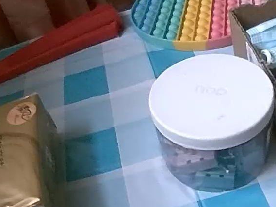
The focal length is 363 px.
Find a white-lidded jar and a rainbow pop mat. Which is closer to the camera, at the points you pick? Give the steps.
White-lidded jar: at (212, 123), depth ≈ 25.7 cm
Rainbow pop mat: at (189, 11), depth ≈ 48.3 cm
Comparison: 25.7 < 48.3
Answer: white-lidded jar
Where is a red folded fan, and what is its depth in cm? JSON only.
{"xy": [34, 57], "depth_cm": 44.7}
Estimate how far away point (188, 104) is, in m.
0.272
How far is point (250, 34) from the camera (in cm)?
32.3
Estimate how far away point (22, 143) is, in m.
0.276
